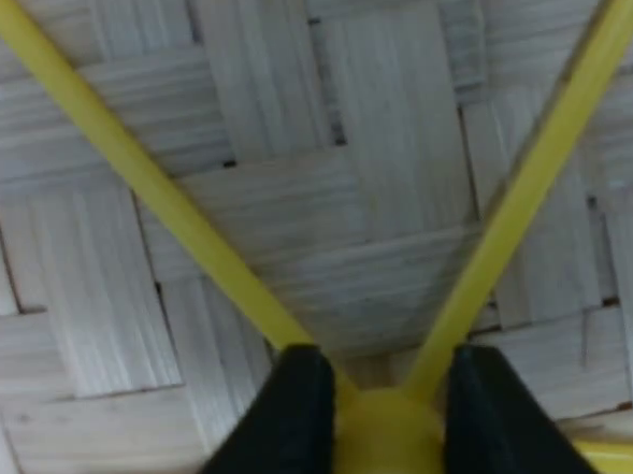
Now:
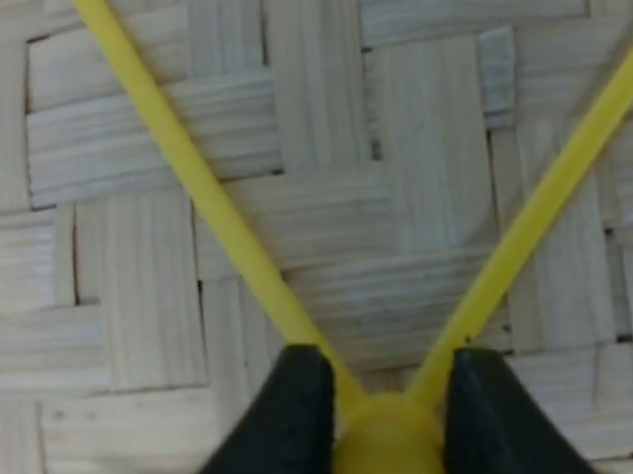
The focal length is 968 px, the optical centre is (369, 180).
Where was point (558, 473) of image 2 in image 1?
on the gripper
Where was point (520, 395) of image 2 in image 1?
on the gripper
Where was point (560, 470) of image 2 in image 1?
on the gripper
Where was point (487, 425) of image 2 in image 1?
on the gripper
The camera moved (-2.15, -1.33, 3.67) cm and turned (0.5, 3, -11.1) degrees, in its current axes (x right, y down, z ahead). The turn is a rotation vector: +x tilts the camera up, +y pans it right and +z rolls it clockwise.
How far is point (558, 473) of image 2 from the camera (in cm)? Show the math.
In image 1: it moves with the camera, so can't triangulate
Estimated depth ~ 8.6 cm
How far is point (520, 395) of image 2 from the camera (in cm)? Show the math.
In image 1: it moves with the camera, so can't triangulate
Estimated depth ~ 10.2 cm
